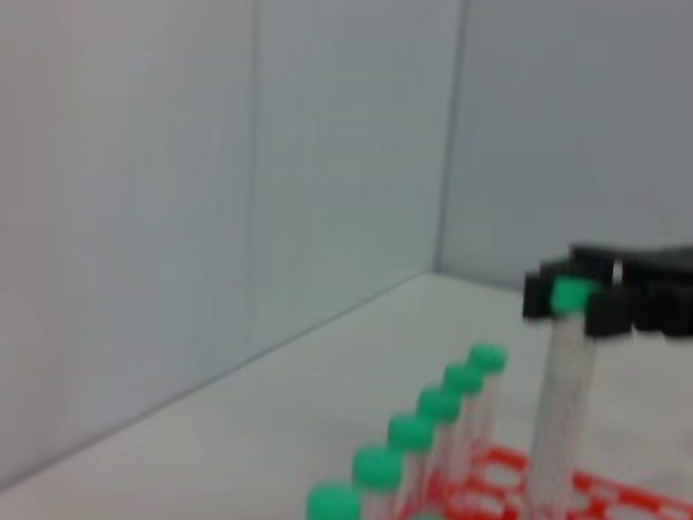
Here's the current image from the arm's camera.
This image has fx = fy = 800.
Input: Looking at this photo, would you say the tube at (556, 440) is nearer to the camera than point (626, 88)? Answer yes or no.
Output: Yes
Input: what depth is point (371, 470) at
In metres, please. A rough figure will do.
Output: It's roughly 0.31 metres from the lens.
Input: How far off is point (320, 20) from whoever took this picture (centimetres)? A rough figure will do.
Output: About 66 centimetres from the camera.
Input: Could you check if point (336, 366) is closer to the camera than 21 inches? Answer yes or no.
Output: No
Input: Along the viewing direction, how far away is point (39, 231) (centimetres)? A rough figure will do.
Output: 46 centimetres or so.
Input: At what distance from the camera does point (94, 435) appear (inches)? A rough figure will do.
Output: It's about 21 inches away.
